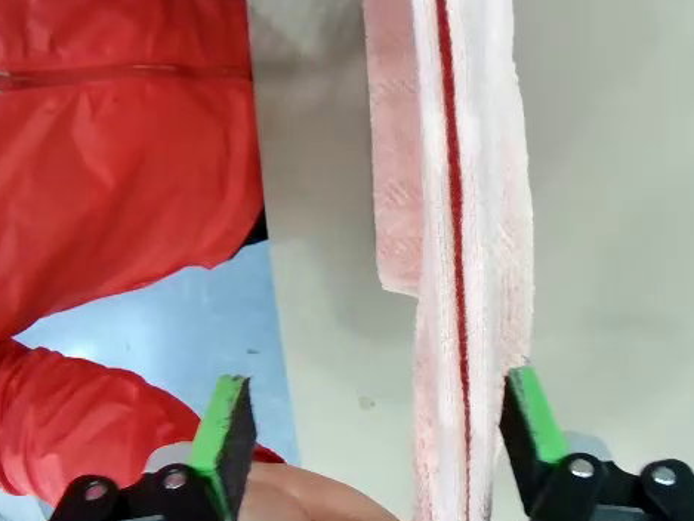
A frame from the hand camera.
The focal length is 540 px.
Operator: hey which is further back, the point at (299, 173) or the point at (639, 22)
Robot: the point at (299, 173)
Operator: hey which is further back, the point at (99, 17) or the point at (204, 271)
Robot: the point at (204, 271)
Operator: hey which is further back, the point at (145, 197) or the point at (52, 218)
Robot: the point at (145, 197)
